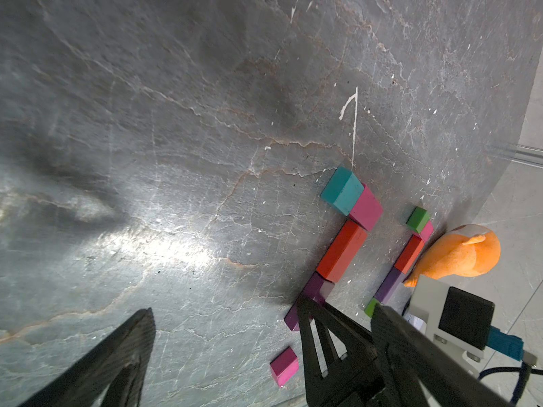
<question>I need to know if the surface at (87, 104) is closer than 1 in to the camera.</question>
<answer>No.</answer>
<question>the depth at the surface at (144, 98)? [inches] Tell me briefly.</question>
<answer>3.7 in, roughly.</answer>
<question>What's the distance from my viewpoint to the surface at (353, 367)? [inches] Answer in a sentence.</question>
<answer>It's 6.6 in away.</answer>
<question>Let me check the distance from the surface at (87, 104) to the surface at (91, 334). [inches] Answer in a sentence.</question>
<answer>That's roughly 4.5 in.</answer>
<question>checking depth order, the surface at (129, 41) or the surface at (91, 334) nearer the camera? Answer in a sentence.</question>
<answer>The surface at (129, 41) is the nearer one.</answer>
<question>If I'm looking through this camera, how far away is the surface at (451, 74)? [inches] Answer in a sentence.</question>
<answer>It's 9.7 in away.</answer>
<question>Along the viewing direction, how far away is the surface at (41, 366)? [inches] Answer in a sentence.</question>
<answer>I'd estimate 4.5 in.</answer>
